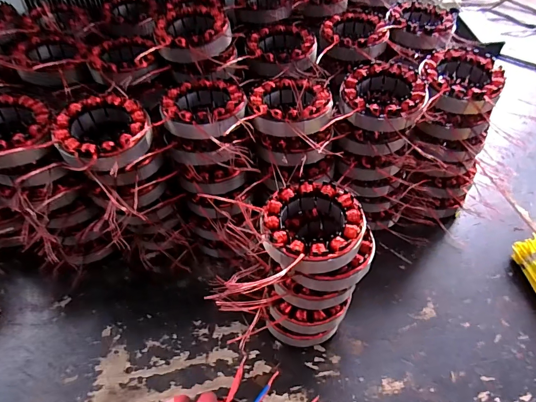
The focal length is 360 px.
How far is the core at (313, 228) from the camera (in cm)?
31.5
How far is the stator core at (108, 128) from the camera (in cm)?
34.7
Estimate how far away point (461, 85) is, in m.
0.375
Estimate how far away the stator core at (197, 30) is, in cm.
41.8
